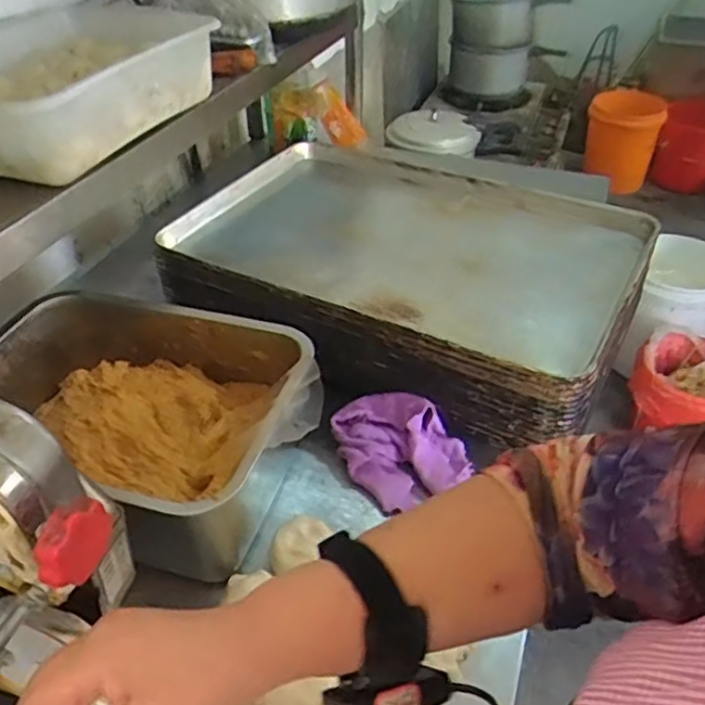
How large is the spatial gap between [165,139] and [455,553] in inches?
43.85

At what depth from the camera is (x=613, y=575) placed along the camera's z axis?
0.343 m

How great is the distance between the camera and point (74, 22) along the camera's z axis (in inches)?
36.54

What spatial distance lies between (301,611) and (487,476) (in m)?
0.129

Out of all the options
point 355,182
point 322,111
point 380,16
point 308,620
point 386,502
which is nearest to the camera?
point 308,620

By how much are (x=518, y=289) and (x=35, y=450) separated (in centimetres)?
67.3

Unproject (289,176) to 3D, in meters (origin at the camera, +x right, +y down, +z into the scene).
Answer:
(-0.105, -0.294, 1.128)

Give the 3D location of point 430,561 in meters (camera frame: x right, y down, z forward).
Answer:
(0.042, 0.113, 0.364)

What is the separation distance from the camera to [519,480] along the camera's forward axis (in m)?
0.379

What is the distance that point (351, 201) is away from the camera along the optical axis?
3.672 feet

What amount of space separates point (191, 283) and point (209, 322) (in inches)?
6.64

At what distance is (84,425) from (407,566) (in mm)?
437

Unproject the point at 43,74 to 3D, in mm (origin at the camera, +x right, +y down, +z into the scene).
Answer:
(-373, -335, 813)

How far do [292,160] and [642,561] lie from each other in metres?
0.965

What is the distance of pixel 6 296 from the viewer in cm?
97.6

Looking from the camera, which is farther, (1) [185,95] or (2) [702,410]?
(2) [702,410]

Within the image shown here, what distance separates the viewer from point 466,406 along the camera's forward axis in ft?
2.574

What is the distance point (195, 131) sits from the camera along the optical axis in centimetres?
134.1

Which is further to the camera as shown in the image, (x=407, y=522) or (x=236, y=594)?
(x=236, y=594)

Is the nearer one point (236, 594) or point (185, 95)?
point (236, 594)

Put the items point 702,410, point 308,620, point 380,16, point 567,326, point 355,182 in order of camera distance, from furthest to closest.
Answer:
point 380,16 → point 702,410 → point 355,182 → point 567,326 → point 308,620

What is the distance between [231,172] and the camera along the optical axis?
1543mm

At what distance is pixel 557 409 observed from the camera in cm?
72.0
